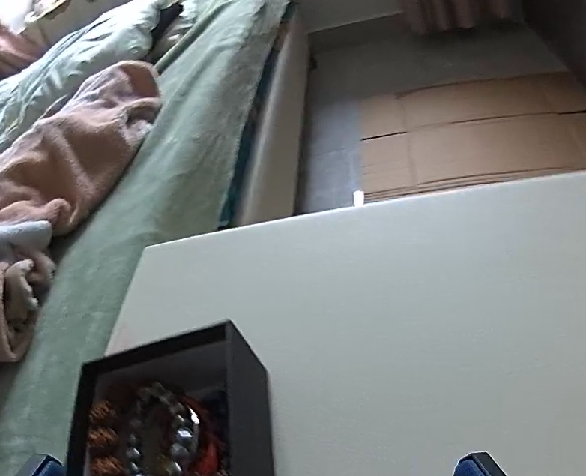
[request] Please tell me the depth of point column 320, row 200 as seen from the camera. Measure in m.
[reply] 1.102
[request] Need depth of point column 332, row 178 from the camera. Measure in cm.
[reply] 114.2
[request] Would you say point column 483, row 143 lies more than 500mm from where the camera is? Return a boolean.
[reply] true
